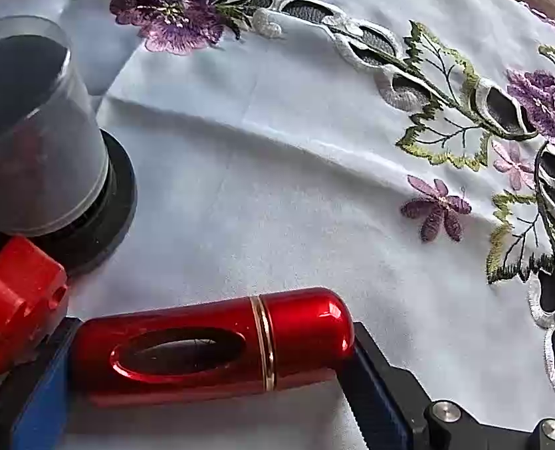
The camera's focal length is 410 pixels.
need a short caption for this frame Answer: A gripper holds a glossy red tube above a white cloth embroidered with flowers and leaves.
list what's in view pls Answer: A shiny red tube with a gold band, a clear container on a black base, part of a red object, black gripper jaws and a white cloth with embroidered flowers.
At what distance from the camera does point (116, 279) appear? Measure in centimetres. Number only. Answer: 11.6
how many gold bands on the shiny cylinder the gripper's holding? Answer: Just one
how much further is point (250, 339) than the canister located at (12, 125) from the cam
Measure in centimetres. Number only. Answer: 2.9
